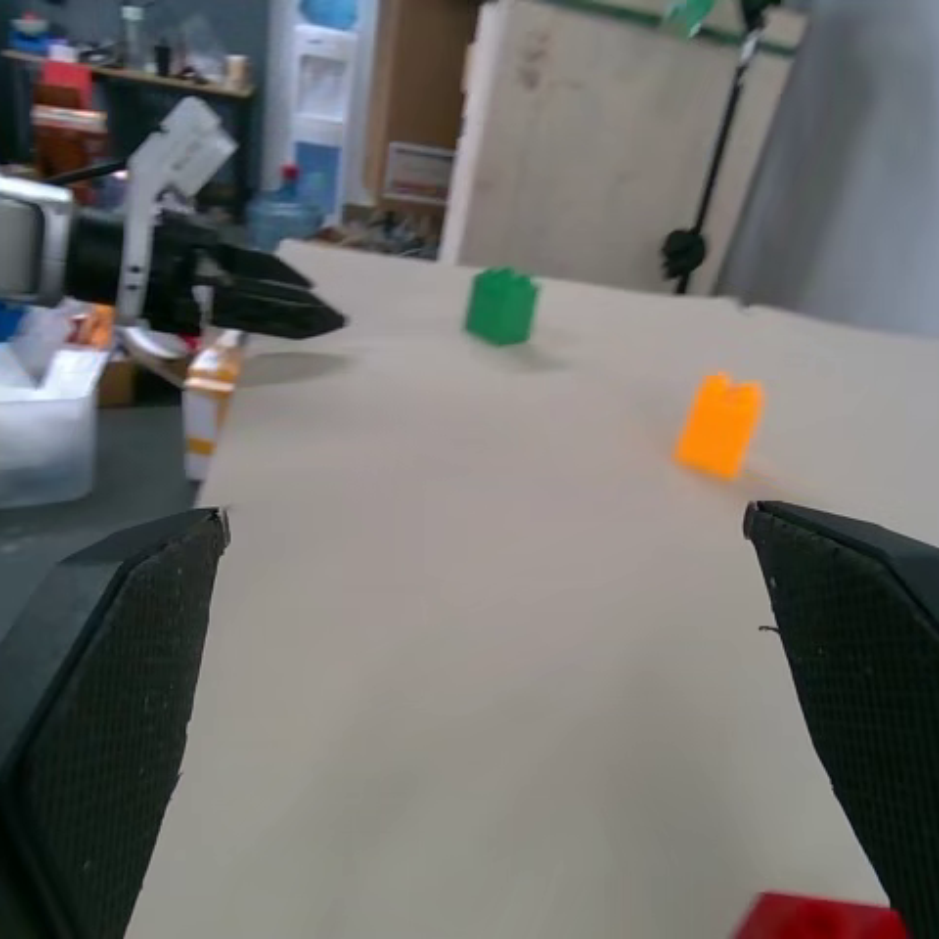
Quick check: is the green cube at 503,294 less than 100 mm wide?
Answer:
yep
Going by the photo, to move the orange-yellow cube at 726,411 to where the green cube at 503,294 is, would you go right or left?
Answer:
left
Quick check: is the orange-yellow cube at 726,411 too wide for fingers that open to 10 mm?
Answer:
yep
